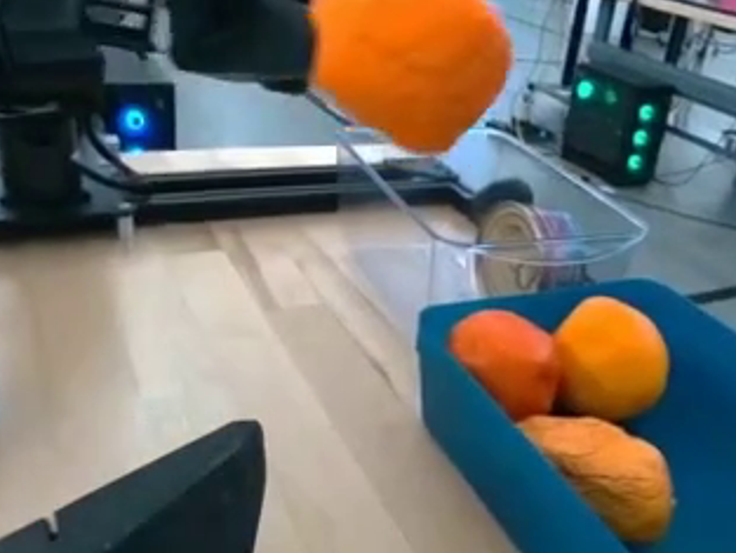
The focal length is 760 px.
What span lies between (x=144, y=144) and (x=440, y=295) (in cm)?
220.5

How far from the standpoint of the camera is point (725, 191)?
3.618 metres

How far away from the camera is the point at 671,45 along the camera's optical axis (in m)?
3.682

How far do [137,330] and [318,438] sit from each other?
0.533 feet

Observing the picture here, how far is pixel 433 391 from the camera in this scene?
1.397 ft

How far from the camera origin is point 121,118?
2430 millimetres

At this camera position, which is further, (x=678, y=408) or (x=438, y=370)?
(x=678, y=408)

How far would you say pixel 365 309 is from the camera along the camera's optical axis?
0.570m

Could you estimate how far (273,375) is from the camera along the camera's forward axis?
0.486 meters

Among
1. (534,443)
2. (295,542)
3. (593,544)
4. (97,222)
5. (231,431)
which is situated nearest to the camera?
(231,431)

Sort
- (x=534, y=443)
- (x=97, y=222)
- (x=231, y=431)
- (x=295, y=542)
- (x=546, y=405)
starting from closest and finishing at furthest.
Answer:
(x=231, y=431) → (x=534, y=443) → (x=295, y=542) → (x=546, y=405) → (x=97, y=222)

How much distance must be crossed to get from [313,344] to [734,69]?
3929mm

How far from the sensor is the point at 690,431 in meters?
0.445

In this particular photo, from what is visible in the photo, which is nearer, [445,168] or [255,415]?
[255,415]

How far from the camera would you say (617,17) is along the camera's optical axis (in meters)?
3.912

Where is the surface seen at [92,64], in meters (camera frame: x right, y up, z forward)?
(-0.203, 0.157, 0.611)

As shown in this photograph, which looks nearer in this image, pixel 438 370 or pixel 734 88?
pixel 438 370

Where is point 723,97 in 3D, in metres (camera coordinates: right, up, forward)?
(1.566, 0.792, 3.244)

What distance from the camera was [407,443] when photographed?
43.3 cm

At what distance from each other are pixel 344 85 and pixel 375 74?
0.013 meters

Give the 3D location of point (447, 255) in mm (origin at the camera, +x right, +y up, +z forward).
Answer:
(48, 12, 445)

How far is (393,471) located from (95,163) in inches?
16.39

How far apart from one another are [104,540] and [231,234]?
0.611 m
